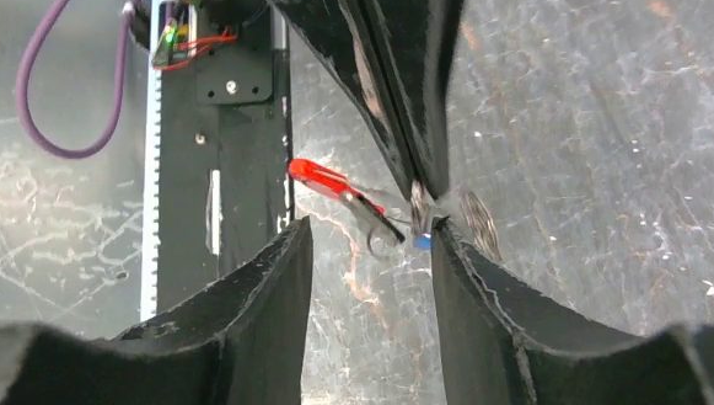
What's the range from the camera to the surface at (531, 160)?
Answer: about 441 mm
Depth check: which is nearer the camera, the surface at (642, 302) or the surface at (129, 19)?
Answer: the surface at (642, 302)
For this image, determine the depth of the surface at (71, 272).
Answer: about 462 mm
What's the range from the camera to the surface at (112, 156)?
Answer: about 476 mm
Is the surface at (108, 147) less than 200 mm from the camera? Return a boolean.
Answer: false
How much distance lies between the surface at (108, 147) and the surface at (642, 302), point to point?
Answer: about 468 mm
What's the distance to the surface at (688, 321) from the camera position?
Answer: about 409 mm
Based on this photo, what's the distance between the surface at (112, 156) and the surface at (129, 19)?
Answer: about 131 mm
